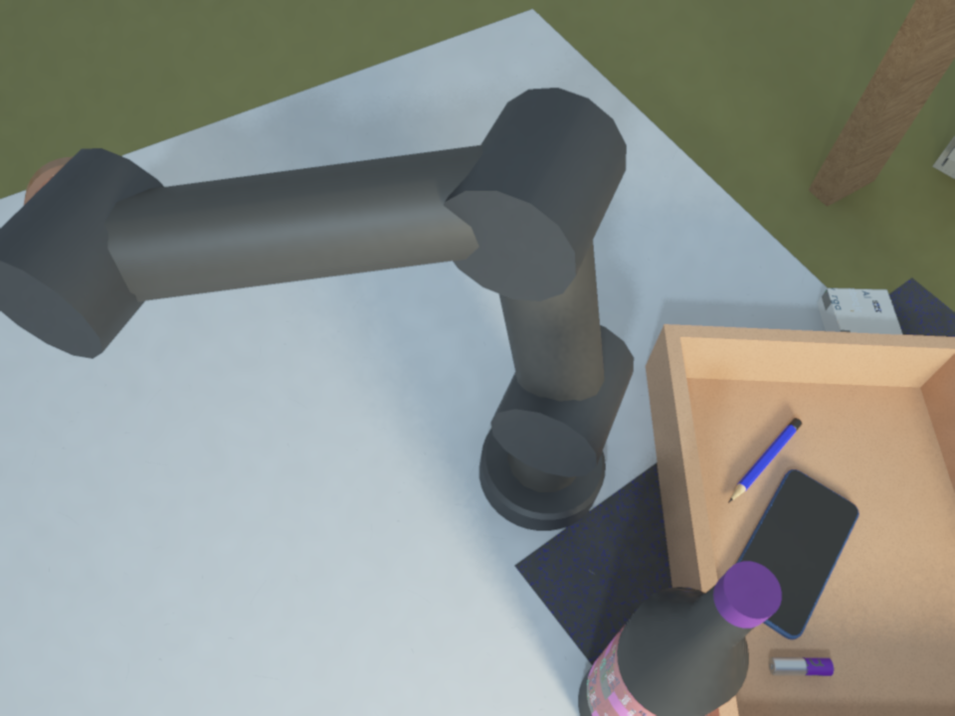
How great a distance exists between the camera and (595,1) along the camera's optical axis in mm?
2653

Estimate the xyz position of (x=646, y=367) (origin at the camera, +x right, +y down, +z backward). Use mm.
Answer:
(172, 10, -863)

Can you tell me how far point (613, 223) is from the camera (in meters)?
0.972

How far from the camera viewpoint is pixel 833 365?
840mm

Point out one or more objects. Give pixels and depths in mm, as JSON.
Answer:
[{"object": "pencil", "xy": [766, 457], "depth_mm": 806}, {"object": "bottle", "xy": [682, 648], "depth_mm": 490}]

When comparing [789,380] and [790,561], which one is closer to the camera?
[790,561]

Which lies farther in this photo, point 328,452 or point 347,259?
point 328,452

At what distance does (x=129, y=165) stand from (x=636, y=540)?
518 millimetres

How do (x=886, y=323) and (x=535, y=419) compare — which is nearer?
(x=535, y=419)

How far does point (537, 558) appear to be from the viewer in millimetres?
748

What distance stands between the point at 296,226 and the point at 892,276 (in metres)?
2.007

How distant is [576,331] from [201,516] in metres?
0.393

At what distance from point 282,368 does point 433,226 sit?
0.401 meters

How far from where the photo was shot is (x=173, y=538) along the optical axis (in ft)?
2.410

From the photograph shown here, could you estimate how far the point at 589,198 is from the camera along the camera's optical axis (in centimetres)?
47.7

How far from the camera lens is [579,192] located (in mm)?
469

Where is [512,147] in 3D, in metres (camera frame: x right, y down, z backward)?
(0.020, -0.117, -0.473)

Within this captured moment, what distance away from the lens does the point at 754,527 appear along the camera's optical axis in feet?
2.547
